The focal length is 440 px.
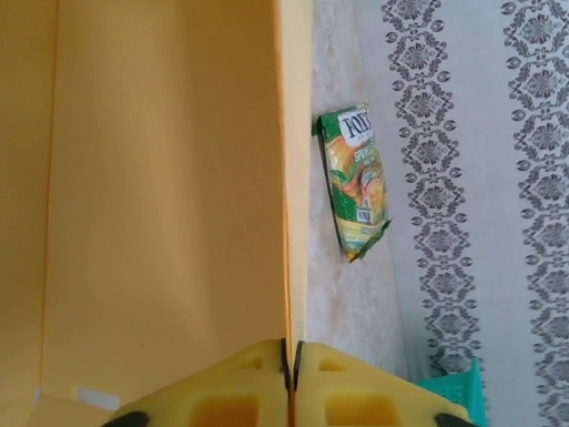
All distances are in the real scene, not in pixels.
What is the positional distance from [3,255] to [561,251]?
564 millimetres

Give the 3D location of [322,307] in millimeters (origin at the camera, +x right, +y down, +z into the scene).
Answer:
(33, 83, 388)

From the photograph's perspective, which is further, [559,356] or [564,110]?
[559,356]

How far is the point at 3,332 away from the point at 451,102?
51.3 centimetres

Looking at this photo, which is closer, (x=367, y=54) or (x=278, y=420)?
(x=278, y=420)

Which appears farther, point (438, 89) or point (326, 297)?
point (438, 89)

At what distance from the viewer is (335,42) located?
0.472 meters

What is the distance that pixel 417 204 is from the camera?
0.575 m

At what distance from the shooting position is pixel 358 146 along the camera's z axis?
16.80 inches

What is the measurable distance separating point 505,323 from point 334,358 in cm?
57.1

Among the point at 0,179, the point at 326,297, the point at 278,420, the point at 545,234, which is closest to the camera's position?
the point at 278,420

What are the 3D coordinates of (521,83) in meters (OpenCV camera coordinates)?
(0.272, -0.148, 0.487)

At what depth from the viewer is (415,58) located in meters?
0.529

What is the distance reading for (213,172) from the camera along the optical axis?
0.128 metres

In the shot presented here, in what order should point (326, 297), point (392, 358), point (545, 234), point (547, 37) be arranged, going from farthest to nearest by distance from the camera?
1. point (392, 358)
2. point (545, 234)
3. point (547, 37)
4. point (326, 297)

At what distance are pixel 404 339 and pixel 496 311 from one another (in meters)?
0.134

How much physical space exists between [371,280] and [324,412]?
46.6cm

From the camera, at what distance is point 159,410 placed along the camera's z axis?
0.064 meters

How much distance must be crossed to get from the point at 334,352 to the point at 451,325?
1.879 feet

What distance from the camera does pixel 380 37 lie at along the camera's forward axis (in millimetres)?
539

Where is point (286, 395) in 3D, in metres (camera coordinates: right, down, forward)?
(0.000, 0.029, 0.069)

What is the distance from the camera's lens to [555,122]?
0.483 metres

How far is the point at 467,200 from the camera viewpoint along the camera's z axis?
0.546m
